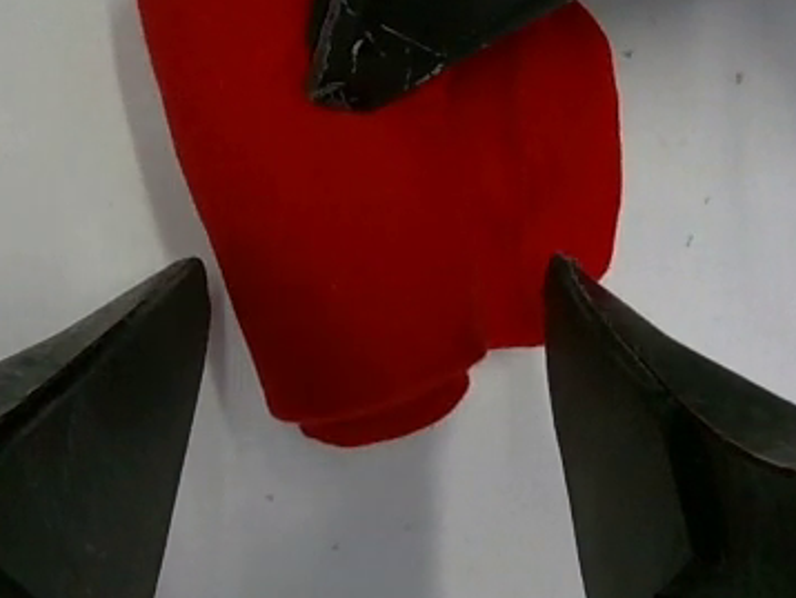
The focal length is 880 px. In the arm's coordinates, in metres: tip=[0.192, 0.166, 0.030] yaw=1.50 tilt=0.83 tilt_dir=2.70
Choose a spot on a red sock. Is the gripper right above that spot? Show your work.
Red sock: at (387, 238)
Going straight down, the gripper lands at: (369, 280)
Error right in the picture ≈ 0.003 m
Error up in the picture ≈ 0.007 m
Picture right, in the arm's axes = (cos(yaw), sin(yaw)) = (cos(1.50), sin(1.50)) = (0.071, 0.997)
Picture up, in the arm's axes = (-sin(yaw), cos(yaw)) = (-0.997, 0.071)
Move = error right × picture right + error up × picture up = 0.003 × (0.071, 0.997) + 0.007 × (-0.997, 0.071) = (-0.007, 0.003) m
Goal = tip + move = (0.192, 0.166) + (-0.007, 0.003) = (0.185, 0.169) m
Length of the move = √((-0.007)² + 0.003²) = 0.008 m
Lined up (within 0.02 m)? 0.008 < 0.02, so yes
